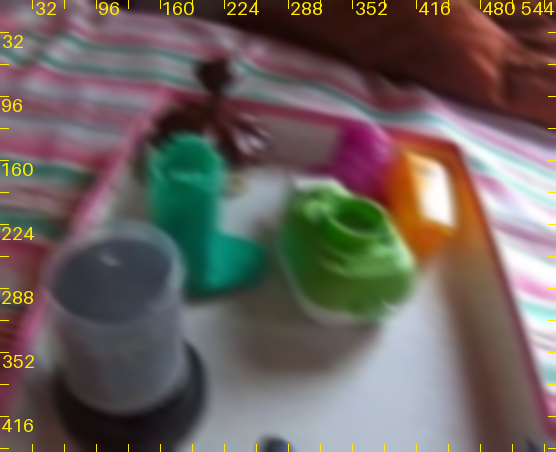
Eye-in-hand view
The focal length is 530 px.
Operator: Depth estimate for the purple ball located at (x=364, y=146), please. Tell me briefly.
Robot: Somewhere near 10.8 in.
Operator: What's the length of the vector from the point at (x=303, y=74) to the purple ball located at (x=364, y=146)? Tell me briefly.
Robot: Around 7.3 in, point to point.
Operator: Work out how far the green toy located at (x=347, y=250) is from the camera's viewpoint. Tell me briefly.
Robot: 8.2 in, roughly.
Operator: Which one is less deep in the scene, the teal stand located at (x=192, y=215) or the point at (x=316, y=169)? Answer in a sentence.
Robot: The teal stand located at (x=192, y=215) sits closer.
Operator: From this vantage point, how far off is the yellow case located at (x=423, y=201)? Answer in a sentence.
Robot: Its depth is about 10.0 in.
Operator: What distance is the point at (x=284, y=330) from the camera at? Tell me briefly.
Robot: Depth: 8.6 in.
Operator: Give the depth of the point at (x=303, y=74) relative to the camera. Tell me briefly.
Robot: Approximately 17.1 in.
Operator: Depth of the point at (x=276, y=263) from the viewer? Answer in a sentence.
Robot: The depth is 9.8 in.
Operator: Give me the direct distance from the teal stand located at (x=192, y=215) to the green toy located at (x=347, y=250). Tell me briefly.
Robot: About 2.5 in apart.
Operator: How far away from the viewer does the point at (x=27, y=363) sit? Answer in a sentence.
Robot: The point at (x=27, y=363) sits about 6.4 in away.
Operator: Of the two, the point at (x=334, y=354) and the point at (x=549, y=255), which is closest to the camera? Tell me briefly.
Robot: The point at (x=334, y=354), it seems.
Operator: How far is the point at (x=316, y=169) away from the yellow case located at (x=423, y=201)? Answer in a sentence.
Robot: I get 3.1 in.
